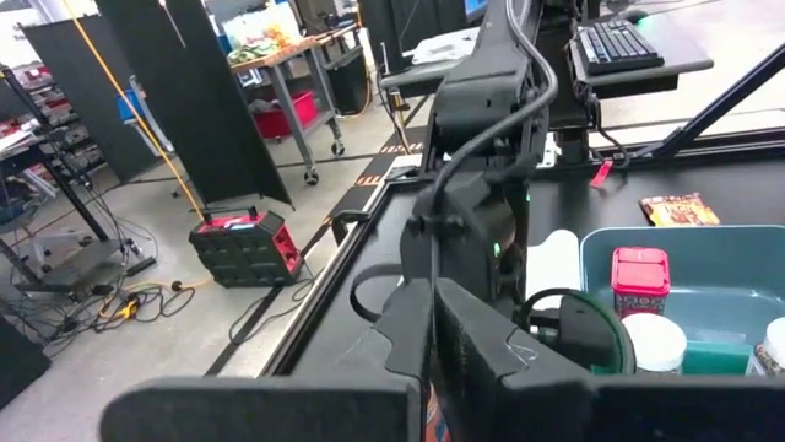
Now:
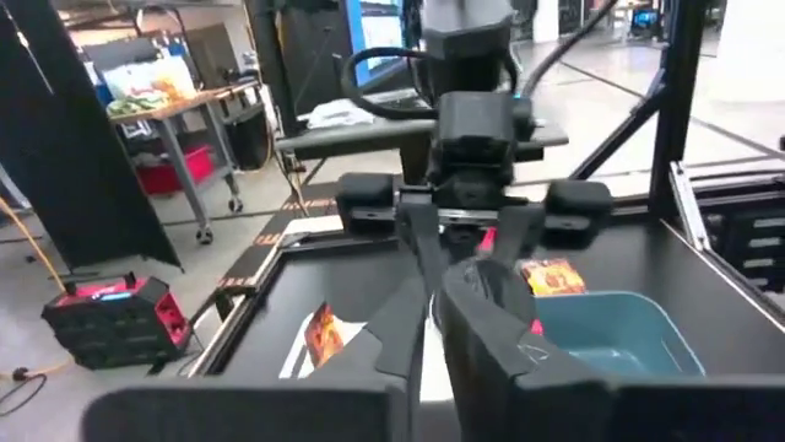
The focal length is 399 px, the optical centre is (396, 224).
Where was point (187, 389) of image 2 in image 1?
on the gripper
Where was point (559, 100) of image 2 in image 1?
[700, 22]
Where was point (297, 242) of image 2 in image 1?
[403, 175]
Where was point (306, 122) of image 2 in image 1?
[410, 57]
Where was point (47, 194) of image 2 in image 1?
[184, 137]
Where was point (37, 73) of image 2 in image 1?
[173, 28]
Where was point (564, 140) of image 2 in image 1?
[707, 64]
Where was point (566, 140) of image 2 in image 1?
[709, 63]
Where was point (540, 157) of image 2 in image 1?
[672, 86]
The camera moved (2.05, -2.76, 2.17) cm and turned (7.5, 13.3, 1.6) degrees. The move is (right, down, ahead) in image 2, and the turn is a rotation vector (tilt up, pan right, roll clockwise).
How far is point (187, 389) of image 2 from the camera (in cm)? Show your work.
Match in image 1: it moves with the camera, so can't triangulate
Estimated depth ≈ 3.5 cm
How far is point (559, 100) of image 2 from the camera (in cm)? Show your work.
Match in image 1: (700, 22)
Lens distortion: small
With the camera's turn undone = (700, 22) rotated by (-7.5, -13.3, -1.6) degrees = (559, 99)
Parallax in y = 99 − 100 = -1 px, too small to triangulate
Estimated depth ≈ 438.7 cm
